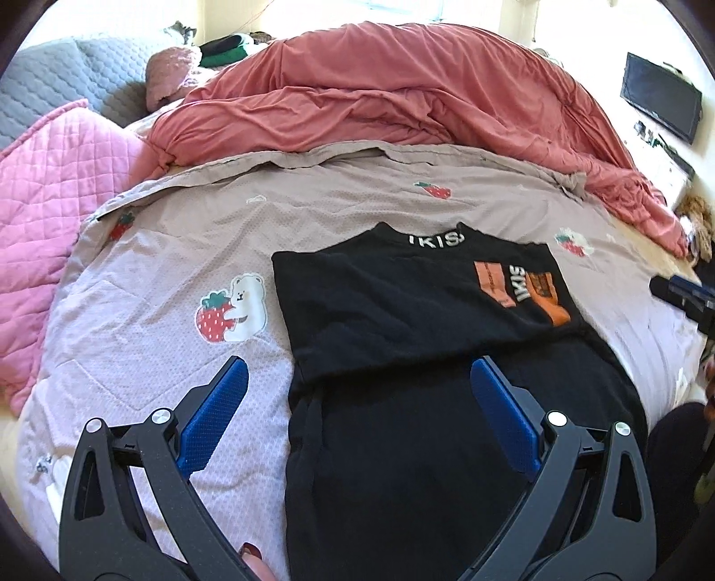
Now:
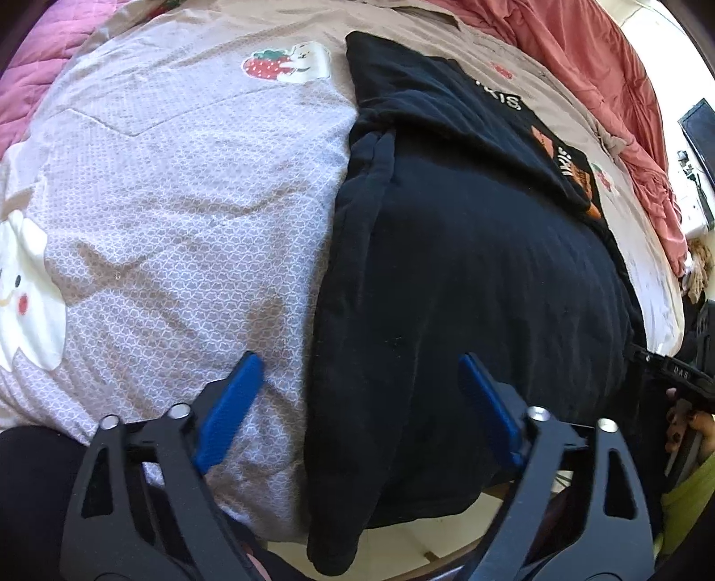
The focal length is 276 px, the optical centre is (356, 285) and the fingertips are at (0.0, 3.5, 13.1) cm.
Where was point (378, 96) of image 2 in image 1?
[305, 346]
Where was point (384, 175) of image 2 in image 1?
[313, 452]
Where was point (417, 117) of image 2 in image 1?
[337, 373]
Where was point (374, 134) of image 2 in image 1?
[305, 400]
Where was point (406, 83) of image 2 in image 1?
[328, 316]
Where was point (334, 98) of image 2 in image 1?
[272, 354]
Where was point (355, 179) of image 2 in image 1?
[293, 457]
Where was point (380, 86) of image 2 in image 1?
[306, 330]
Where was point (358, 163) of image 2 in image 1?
[294, 440]
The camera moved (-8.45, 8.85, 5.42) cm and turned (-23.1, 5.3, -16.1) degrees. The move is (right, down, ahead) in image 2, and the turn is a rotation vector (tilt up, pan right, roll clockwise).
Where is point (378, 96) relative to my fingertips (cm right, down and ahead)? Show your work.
Match in image 1: (305, 346)
Lens distortion: too large to triangulate
Estimated depth ≈ 17.9 cm
Right of the camera ≈ 1.7 cm
Down from the camera ≈ -14.8 cm
Offset = (right, down, depth) - fingertips = (1.7, -14.8, 17.9) - (0.0, 3.5, 13.1) = (1.7, -18.3, 4.8) cm
Is that point where the fingertips would close? no
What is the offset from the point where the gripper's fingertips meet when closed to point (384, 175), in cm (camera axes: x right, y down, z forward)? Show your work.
Match in image 1: (313, 452)
Lens distortion: too large to triangulate
Estimated depth ≈ 14.0 cm
Right of the camera ≈ 1.5 cm
Down from the camera ≈ -5.9 cm
Offset = (right, down, depth) - fingertips = (1.5, -5.9, 14.0) - (0.0, 3.5, 13.1) = (1.5, -9.4, 0.9) cm
Is that point where the fingertips would close? no
